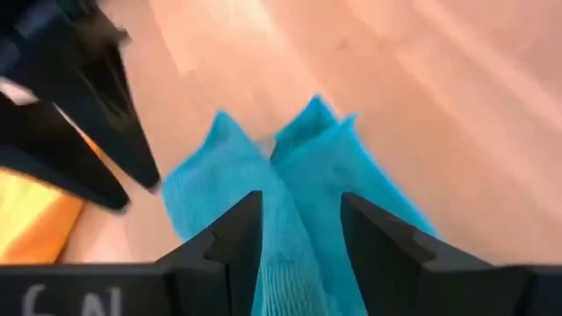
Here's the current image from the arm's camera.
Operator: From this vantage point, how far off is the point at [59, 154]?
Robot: The depth is 12.3 centimetres.
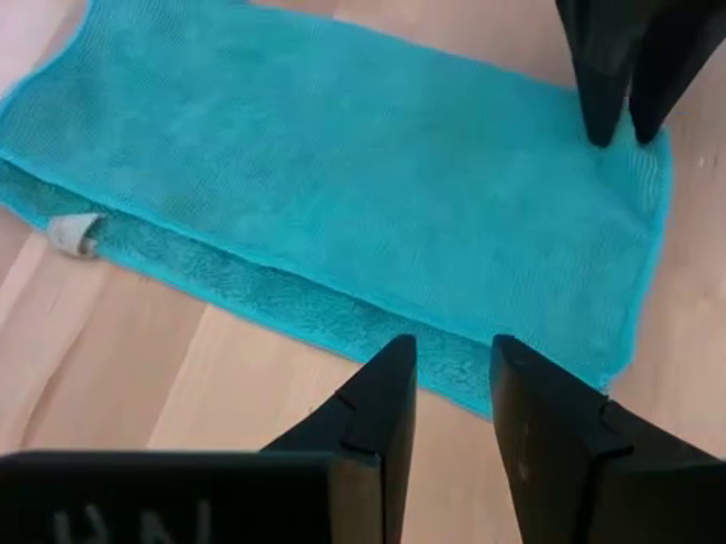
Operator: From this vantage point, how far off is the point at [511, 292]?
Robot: The depth is 20.0 centimetres.
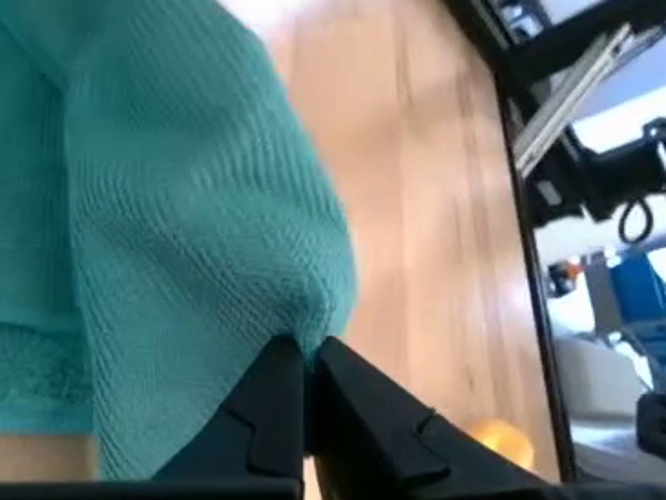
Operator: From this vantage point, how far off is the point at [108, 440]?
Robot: The depth is 11.8 centimetres.
